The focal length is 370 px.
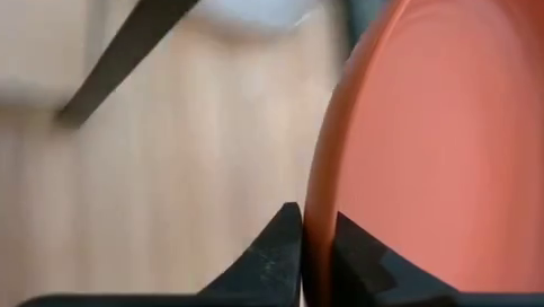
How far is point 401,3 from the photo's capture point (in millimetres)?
100

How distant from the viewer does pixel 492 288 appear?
17.9cm

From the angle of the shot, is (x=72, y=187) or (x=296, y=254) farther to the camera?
(x=72, y=187)

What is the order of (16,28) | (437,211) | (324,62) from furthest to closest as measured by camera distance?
1. (324,62)
2. (16,28)
3. (437,211)

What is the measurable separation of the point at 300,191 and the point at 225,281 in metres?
0.263

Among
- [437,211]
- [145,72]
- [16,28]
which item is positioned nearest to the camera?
[437,211]

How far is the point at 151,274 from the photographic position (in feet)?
0.748

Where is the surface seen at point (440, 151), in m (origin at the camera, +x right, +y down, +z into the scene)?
(0.076, -0.001, 0.162)

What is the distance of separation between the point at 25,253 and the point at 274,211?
0.562 feet

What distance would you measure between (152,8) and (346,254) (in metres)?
0.073

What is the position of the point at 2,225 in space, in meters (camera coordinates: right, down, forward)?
(-0.136, 0.036, 0.184)

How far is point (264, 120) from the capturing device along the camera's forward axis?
31.1 centimetres

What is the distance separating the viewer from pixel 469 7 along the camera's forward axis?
15.3 centimetres

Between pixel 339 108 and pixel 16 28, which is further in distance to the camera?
pixel 16 28

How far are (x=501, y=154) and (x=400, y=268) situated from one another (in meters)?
0.156

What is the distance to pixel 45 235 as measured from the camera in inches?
7.66

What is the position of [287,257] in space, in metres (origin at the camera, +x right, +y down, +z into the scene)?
(0.003, 0.020, 0.071)

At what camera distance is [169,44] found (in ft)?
0.873

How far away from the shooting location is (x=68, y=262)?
199mm

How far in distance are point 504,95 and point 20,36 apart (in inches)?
10.25

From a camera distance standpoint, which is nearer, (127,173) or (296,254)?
(296,254)

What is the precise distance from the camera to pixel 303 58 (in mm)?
359

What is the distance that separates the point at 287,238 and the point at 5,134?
183mm
